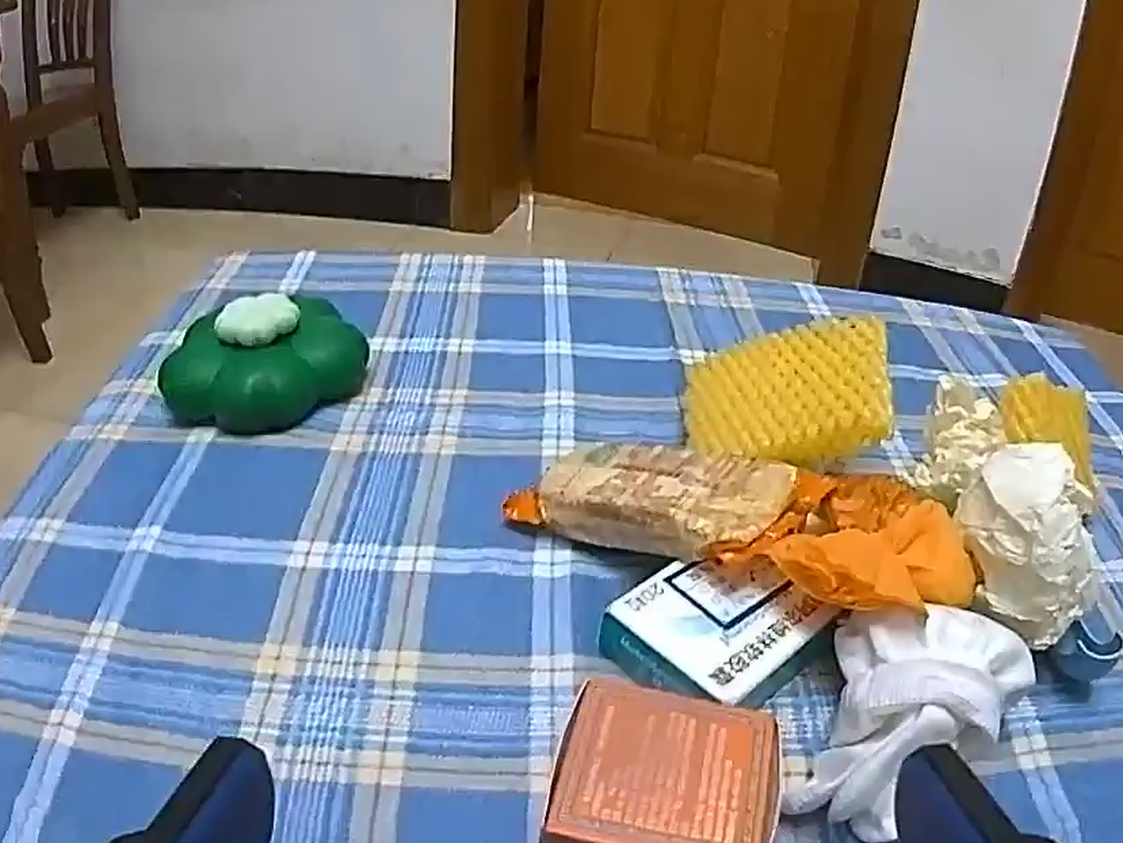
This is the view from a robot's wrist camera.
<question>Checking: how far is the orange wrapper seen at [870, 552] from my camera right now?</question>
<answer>23.9 cm</answer>
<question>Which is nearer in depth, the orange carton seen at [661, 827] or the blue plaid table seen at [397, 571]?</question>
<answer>The orange carton</answer>
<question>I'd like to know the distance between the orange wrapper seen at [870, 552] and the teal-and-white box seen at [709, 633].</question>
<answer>5.4 cm</answer>
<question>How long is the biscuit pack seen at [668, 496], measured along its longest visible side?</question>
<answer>16.1 cm</answer>
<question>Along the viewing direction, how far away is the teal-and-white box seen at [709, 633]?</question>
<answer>24.2 cm</answer>
